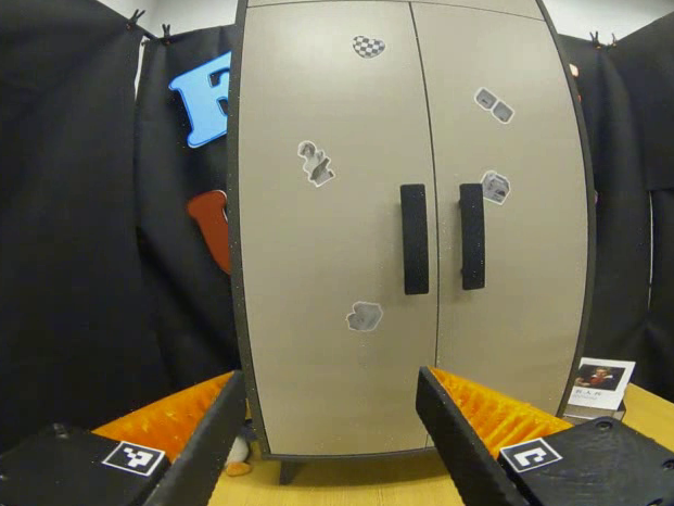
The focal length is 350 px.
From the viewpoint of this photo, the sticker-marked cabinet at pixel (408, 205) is 401 mm away.
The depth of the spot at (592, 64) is 837 mm.
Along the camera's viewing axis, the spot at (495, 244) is 422 mm out.
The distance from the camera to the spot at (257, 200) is 420 mm.
